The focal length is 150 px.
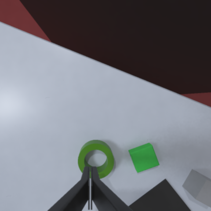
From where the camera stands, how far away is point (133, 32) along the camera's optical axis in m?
0.446

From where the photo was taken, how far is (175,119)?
0.225 m

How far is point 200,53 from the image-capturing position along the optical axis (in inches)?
16.94

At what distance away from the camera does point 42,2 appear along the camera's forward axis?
46.2 centimetres

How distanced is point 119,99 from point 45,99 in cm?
10.9

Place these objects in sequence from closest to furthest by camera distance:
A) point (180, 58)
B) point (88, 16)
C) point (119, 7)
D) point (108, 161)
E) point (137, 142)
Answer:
point (108, 161) < point (137, 142) < point (119, 7) < point (88, 16) < point (180, 58)

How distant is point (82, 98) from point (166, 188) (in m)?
0.178

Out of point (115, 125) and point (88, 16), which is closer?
point (115, 125)

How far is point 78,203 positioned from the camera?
0.110 metres

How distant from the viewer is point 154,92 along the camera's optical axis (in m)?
0.222

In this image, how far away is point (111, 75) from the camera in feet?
0.711

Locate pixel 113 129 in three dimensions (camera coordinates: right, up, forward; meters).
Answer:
(0.012, -0.034, 0.220)

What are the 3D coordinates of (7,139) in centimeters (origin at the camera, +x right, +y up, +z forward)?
(-14.6, -5.0, 21.0)

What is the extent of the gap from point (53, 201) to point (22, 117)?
5.27 inches

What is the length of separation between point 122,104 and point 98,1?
0.958 feet

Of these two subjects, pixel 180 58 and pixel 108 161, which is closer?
pixel 108 161

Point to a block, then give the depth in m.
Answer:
(143, 157), 0.209 m

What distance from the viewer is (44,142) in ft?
0.702
